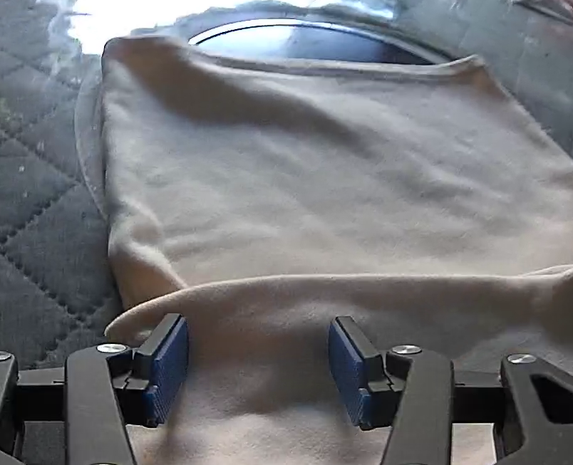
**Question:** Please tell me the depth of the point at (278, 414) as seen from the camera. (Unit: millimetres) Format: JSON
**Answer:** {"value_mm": 155}

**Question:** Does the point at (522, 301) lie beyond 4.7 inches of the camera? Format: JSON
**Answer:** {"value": true}

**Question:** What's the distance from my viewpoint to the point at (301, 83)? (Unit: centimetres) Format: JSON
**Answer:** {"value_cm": 31.7}

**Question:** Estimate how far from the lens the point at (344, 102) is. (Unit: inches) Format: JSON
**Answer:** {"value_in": 12.2}

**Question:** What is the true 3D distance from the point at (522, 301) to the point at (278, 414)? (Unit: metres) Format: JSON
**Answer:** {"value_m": 0.112}

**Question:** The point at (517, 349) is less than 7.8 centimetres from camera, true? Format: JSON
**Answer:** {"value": false}

